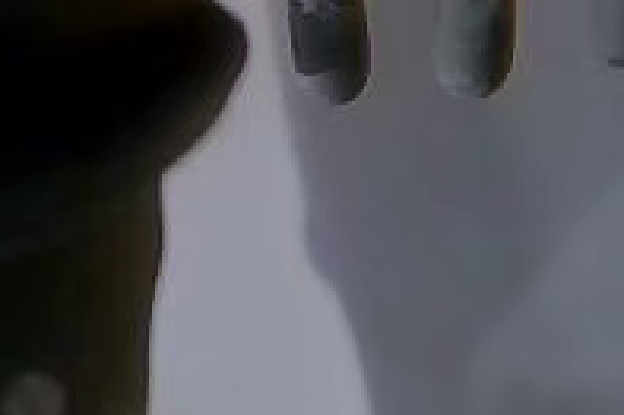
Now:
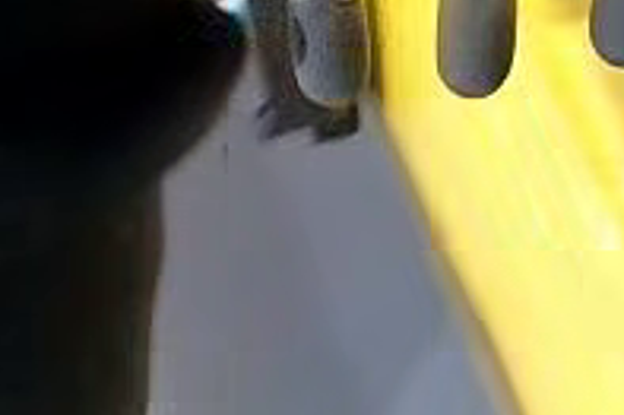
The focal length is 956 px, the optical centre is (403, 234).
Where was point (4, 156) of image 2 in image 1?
on the gripper
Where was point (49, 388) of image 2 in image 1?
on the gripper
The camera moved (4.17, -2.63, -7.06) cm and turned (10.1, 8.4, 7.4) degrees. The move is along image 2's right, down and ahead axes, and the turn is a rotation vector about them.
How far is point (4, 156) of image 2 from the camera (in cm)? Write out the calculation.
In image 1: it moves with the camera, so can't triangulate
Depth ≈ 6.2 cm
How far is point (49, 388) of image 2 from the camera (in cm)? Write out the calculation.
In image 1: it moves with the camera, so can't triangulate
Depth ≈ 7.6 cm
